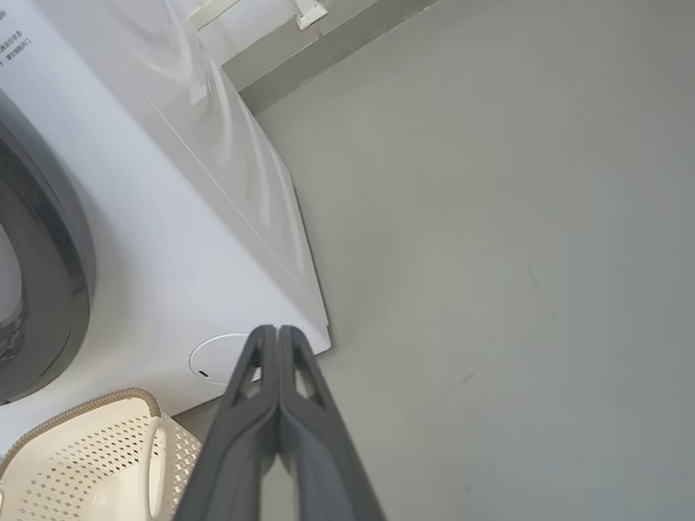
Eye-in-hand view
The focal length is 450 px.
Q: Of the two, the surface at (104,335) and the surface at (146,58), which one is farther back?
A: the surface at (104,335)
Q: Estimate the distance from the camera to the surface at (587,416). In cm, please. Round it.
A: 38cm
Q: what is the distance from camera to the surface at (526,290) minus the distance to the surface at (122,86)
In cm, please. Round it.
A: 17cm
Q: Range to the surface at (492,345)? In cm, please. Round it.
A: 45cm
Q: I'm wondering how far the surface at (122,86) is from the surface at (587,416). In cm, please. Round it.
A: 43cm
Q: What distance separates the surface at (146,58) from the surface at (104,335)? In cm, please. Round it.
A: 27cm
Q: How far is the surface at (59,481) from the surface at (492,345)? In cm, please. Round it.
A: 55cm
